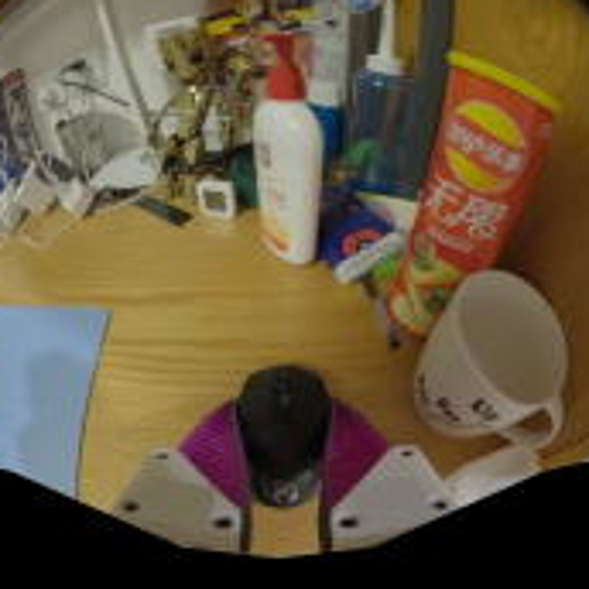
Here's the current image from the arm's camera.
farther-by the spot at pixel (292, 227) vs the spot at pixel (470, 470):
12.3 centimetres
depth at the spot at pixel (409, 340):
23.6 centimetres
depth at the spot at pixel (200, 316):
24.9 centimetres
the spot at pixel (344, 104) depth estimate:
33.0 centimetres
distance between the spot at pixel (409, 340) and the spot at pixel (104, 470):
26.4 centimetres
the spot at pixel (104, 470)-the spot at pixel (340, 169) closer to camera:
the spot at pixel (104, 470)
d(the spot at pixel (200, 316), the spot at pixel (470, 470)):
23.7 centimetres
